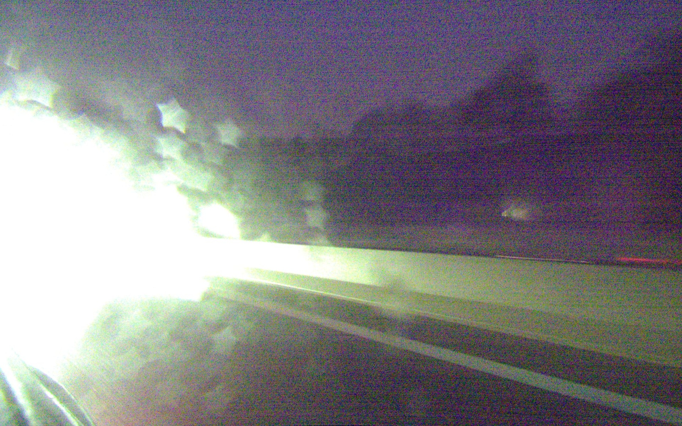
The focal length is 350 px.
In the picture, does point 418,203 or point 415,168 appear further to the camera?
point 415,168

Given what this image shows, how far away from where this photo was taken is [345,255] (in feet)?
21.5

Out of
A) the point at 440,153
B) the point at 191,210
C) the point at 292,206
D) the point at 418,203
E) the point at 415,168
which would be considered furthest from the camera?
the point at 191,210

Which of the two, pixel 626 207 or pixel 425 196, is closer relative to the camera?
pixel 626 207

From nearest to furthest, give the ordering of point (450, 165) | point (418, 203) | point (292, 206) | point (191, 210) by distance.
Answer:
1. point (418, 203)
2. point (450, 165)
3. point (292, 206)
4. point (191, 210)

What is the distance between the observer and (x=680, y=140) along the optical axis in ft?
98.6

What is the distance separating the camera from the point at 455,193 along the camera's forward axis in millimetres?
33540

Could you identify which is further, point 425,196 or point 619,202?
point 425,196

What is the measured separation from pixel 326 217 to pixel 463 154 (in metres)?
18.0

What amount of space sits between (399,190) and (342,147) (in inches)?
357

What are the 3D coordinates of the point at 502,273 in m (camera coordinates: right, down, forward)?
(2.17, 0.77, 4.61)

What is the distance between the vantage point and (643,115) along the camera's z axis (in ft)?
70.9

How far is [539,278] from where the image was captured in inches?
172

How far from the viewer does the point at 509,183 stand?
3228 centimetres

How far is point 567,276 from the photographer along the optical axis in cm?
419

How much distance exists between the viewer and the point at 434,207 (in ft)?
114

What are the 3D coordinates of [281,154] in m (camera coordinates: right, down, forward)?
(-8.80, -9.06, 57.27)

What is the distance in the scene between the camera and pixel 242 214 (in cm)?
5675

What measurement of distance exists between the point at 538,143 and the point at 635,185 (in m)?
13.7

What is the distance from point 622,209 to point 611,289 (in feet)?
86.6

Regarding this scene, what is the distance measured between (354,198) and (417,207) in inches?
407

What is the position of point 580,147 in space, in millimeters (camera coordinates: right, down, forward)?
(24055, -6196, 34851)

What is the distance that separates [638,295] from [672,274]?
0.36m
